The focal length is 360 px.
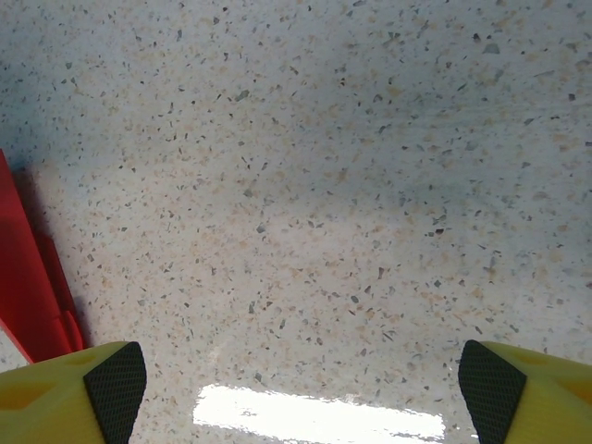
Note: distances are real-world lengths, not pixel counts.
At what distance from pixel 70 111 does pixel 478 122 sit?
20.3cm

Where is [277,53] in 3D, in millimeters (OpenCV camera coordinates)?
(-8, -75, 158)

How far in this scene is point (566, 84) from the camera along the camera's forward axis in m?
0.124

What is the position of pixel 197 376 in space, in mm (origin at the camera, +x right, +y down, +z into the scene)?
(-49, 74, 176)

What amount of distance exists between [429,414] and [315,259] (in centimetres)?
7.6

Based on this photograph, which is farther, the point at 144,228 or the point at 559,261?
the point at 144,228

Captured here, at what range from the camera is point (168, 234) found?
0.179m

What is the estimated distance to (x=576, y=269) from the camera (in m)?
0.125

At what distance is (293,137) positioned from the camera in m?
0.157

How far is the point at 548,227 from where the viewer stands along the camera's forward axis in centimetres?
12.8

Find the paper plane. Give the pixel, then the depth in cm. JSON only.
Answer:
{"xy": [33, 287], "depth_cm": 18.9}

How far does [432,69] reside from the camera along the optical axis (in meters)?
0.138

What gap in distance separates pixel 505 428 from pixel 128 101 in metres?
0.200

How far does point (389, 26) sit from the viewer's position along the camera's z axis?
142mm

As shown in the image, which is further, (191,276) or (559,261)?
(191,276)

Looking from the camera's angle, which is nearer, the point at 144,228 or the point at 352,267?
the point at 352,267

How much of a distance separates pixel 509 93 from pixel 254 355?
0.488 feet

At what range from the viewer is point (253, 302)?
0.543 feet
